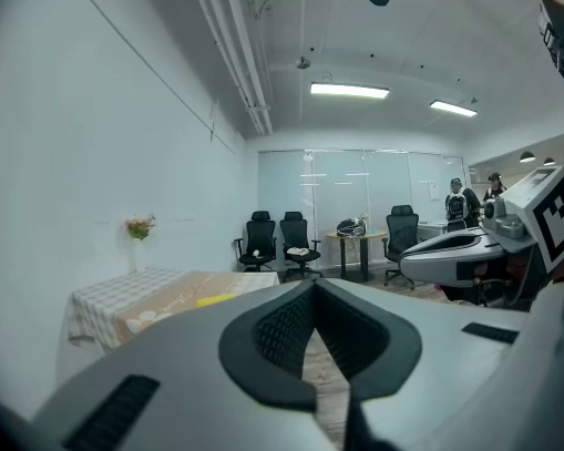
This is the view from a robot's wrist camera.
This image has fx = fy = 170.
### Can you tell how far point (331, 250) is from the camera?
3.10 meters

### What distance is point (368, 49) from the camera at?
1.54 meters

### Depth to point (161, 111), please.
1.00 meters

### Are the camera and point (287, 211) separated by more than 2 meters?
yes

